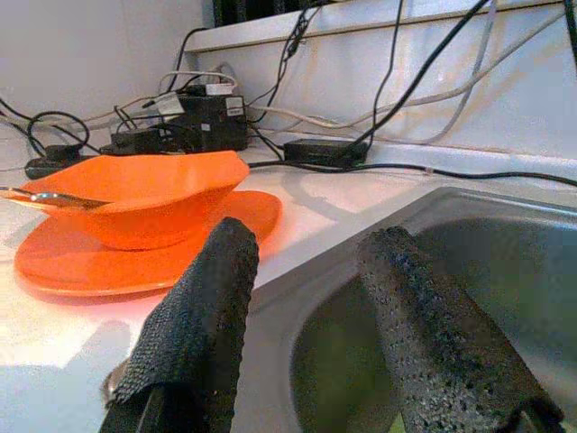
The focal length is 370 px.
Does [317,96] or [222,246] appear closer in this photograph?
[222,246]

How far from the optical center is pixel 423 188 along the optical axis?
0.45 metres

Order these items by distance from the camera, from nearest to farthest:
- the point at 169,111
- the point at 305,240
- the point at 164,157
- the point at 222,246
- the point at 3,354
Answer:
1. the point at 222,246
2. the point at 3,354
3. the point at 305,240
4. the point at 164,157
5. the point at 169,111

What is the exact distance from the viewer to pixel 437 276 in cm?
7.7

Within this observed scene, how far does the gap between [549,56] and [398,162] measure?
8.37 inches

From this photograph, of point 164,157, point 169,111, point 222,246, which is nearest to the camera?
point 222,246

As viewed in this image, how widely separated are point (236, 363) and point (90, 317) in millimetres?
195

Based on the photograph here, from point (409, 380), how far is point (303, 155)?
0.54 meters

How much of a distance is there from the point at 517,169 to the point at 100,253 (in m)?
0.47

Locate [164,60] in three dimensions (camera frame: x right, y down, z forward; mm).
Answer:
(-277, -339, 805)

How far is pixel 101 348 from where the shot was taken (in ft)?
0.66

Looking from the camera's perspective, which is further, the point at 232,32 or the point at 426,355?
the point at 232,32

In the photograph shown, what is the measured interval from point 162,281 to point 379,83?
0.44m

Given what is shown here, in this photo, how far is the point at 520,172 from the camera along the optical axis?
43.7cm

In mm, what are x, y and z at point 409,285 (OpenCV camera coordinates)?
(26, 16, 78)

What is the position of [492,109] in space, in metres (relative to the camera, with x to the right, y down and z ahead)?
(0.256, -0.128, 0.447)

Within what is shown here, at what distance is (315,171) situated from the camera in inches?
21.85

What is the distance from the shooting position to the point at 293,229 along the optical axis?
353 mm

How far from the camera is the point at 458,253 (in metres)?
0.37

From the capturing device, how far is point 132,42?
29.43 inches

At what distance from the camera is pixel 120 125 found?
2.509ft

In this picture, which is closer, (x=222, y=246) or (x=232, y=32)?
(x=222, y=246)
